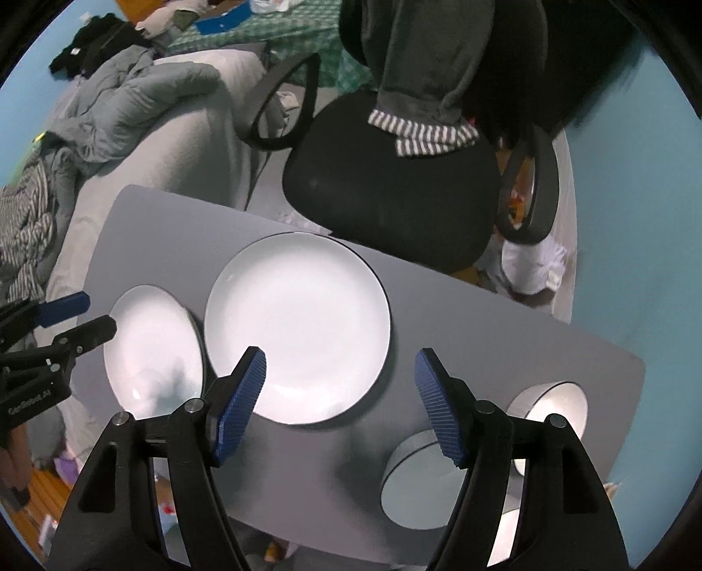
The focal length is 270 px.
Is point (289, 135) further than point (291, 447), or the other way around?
point (289, 135)

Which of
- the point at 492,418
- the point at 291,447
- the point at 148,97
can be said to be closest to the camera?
the point at 492,418

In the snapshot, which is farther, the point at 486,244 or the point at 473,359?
the point at 486,244

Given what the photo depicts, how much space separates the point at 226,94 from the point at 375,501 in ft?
3.435

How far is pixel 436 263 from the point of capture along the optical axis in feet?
1.689

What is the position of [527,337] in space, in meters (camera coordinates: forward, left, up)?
(0.241, -0.210, -0.060)

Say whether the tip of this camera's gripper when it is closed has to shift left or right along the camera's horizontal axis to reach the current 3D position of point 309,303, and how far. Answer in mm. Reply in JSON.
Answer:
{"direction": "left", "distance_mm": 30}

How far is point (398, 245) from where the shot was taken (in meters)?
0.514

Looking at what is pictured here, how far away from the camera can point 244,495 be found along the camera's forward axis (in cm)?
22.9

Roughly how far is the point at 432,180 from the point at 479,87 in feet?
0.883

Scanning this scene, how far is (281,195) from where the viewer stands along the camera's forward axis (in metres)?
1.005

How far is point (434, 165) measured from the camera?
51.5 centimetres

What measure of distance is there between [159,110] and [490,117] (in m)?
0.937

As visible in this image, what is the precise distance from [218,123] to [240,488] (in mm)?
929

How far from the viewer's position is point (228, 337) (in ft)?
0.789

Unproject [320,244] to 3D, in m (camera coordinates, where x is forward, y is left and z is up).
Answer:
(0.227, 0.016, 0.033)

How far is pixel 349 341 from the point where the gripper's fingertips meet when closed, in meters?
0.107

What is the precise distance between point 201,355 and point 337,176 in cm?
43.1

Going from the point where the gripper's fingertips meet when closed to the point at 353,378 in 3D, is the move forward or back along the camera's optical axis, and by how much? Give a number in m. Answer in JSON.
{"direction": "forward", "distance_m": 0.092}

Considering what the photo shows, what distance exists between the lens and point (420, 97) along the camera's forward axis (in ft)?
1.633

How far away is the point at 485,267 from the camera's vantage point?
686 millimetres

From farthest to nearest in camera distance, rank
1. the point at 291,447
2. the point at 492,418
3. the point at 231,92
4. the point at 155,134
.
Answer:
1. the point at 231,92
2. the point at 155,134
3. the point at 291,447
4. the point at 492,418

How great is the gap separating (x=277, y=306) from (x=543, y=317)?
29.6cm

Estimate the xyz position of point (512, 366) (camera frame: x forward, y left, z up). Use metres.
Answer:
(0.238, -0.188, -0.091)

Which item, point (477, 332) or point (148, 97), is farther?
point (148, 97)

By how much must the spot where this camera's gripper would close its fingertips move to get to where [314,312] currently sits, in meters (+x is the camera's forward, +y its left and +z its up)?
(0.117, 0.024, 0.010)

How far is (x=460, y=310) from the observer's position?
0.822 feet
